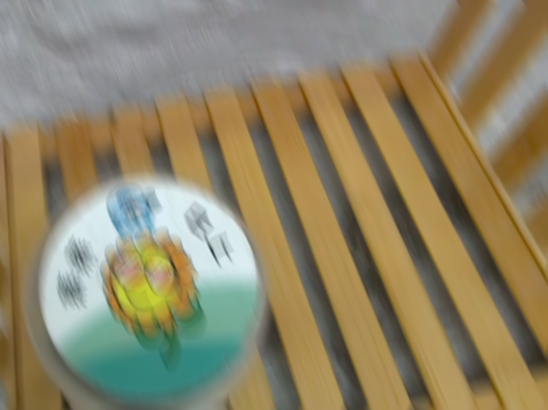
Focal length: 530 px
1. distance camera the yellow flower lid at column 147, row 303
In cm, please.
Around 17.1 centimeters
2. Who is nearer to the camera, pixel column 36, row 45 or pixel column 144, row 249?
Pixel column 144, row 249
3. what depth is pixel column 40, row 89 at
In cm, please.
Around 32.9 centimeters
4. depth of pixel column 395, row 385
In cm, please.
Around 26.0 centimeters
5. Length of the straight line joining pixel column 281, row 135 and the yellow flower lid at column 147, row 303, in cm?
Around 16.7 centimeters
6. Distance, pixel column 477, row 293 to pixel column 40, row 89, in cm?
Around 28.1 centimeters
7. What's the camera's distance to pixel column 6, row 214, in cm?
Around 26.5 centimeters
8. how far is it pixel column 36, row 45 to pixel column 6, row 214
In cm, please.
Around 14.0 centimeters
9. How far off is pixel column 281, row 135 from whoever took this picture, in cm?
Around 31.6 centimeters
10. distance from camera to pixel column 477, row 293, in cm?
Around 28.9 centimeters
